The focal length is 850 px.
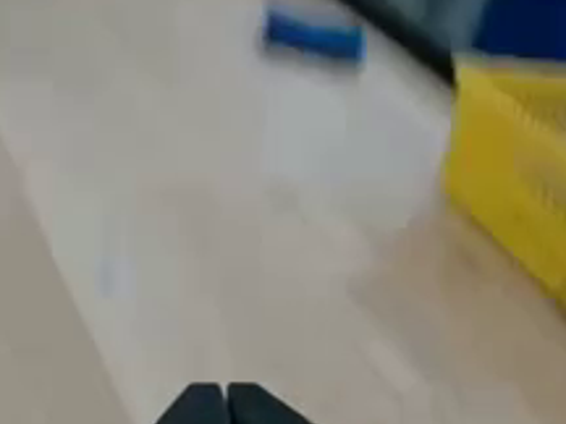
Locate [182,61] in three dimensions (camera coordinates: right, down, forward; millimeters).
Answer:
(-57, -83, 473)

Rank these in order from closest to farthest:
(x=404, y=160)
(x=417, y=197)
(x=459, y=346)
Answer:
(x=459, y=346) < (x=417, y=197) < (x=404, y=160)

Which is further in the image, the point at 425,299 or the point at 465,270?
the point at 465,270

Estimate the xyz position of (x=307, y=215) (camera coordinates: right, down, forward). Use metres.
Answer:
(0.009, 0.002, 0.371)

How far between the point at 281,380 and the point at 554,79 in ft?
0.763

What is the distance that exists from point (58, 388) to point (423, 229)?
202 mm

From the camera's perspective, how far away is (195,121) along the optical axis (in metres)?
0.415

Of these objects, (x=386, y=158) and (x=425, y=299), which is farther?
(x=386, y=158)

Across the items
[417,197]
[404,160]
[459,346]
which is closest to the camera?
[459,346]

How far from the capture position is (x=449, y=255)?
37.8 centimetres

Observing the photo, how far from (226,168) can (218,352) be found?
0.126m

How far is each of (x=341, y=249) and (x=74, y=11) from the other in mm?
240

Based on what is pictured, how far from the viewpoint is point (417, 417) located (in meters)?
0.282

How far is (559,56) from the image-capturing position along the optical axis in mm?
2852

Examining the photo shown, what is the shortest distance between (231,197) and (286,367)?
0.102 m

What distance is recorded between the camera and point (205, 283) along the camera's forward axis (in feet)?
1.006

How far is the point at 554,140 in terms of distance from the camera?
0.364 m

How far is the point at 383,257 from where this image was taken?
360mm

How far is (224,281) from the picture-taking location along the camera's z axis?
0.312 m

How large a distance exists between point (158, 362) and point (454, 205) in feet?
0.659

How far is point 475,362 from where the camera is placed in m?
0.318

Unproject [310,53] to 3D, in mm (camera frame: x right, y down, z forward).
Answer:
(15, -96, 536)

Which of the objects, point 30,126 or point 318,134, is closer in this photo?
point 30,126
